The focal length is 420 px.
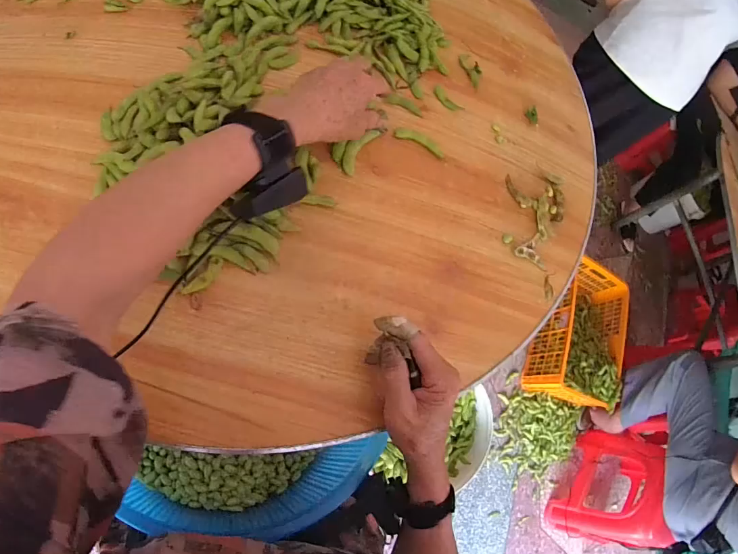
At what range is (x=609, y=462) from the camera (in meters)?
1.479

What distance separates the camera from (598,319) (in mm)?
1462

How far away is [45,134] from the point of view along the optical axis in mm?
337

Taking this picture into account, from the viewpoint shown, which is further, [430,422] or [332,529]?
[332,529]

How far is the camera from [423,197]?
0.458 m

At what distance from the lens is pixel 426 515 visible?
0.359 meters

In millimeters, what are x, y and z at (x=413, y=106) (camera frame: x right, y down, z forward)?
(63, -210, 487)

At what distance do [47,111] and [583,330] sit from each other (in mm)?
1597

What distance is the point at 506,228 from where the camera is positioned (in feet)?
1.589

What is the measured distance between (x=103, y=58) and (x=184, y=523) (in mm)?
553

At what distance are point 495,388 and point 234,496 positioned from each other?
1.057 m

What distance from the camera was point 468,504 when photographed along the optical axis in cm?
118.8

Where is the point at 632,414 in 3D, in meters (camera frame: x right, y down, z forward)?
(0.928, 0.434, 1.149)

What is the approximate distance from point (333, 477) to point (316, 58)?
1.628ft

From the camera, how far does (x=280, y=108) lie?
32.5 centimetres

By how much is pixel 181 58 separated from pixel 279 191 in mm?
248

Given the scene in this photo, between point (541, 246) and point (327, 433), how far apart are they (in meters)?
0.343

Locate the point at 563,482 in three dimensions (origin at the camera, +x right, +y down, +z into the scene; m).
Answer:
(0.796, 0.753, 1.334)

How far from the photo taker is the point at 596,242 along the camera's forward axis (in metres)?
1.609
